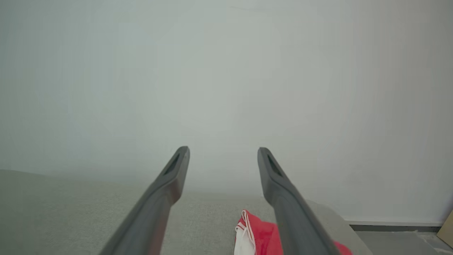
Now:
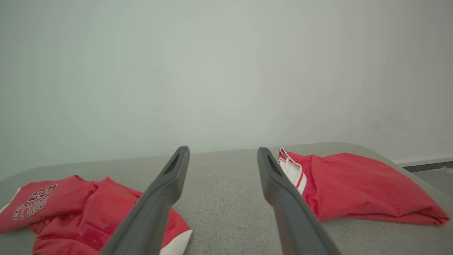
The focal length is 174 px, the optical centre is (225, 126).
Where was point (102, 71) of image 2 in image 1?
[77, 77]
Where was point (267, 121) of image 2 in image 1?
[244, 159]
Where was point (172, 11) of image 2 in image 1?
[163, 32]
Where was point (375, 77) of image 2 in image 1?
[358, 136]
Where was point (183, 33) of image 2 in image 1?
[170, 56]
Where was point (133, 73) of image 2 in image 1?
[110, 86]
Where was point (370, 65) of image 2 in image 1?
[355, 124]
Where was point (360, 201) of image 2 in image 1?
out of view
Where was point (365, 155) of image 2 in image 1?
[331, 230]
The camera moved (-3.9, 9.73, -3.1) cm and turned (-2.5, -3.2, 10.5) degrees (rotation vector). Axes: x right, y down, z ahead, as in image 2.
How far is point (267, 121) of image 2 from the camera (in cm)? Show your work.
Same point in image 1: (244, 159)
Lens distortion: small
Corrected for the turn = (244, 159) rotated by (2.5, 3.2, -10.5) degrees = (259, 147)
Parallax in y = 147 - 121 = 26 px
Pixels from centre = 147 - 126 = 21 px
Depth = (focal length * move down - pixels from centre * move ahead) / parallax = (174 * 9.73 - 21 * (-3.1)) / 26 = (1693.02 - (-65.1)) / 26 = 1758.12 / 26 = 67.6 cm
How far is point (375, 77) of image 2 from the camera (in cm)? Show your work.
Same point in image 1: (358, 136)
Lens distortion: too large to triangulate
Estimated depth ≈ 61.0 cm
